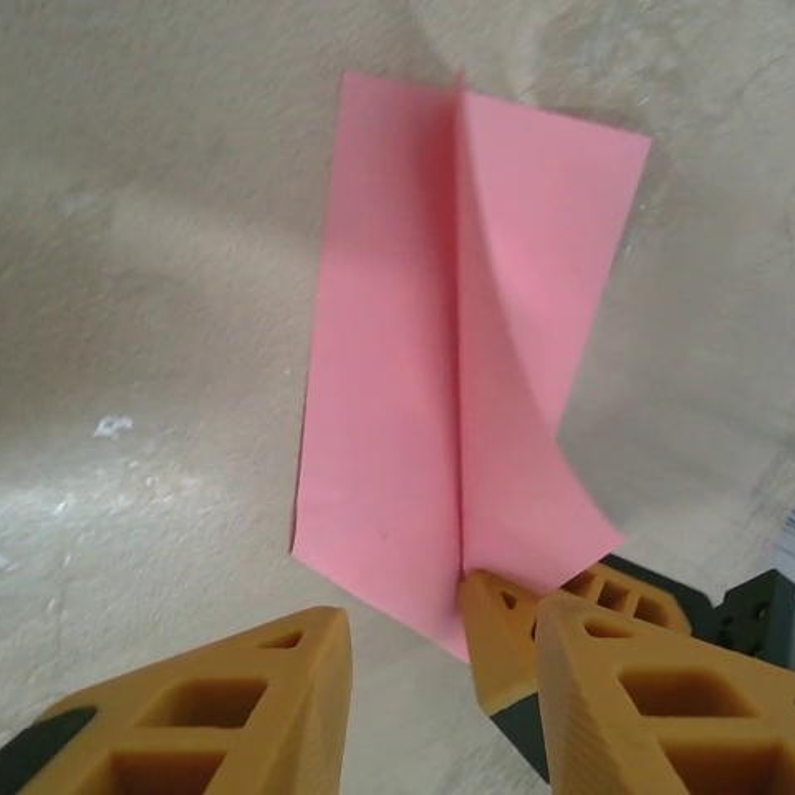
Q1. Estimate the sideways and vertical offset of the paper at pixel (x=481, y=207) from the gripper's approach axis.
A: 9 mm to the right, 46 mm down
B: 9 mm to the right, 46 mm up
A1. B: 9 mm to the right, 46 mm up

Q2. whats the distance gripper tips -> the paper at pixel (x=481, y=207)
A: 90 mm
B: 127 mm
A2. A: 90 mm

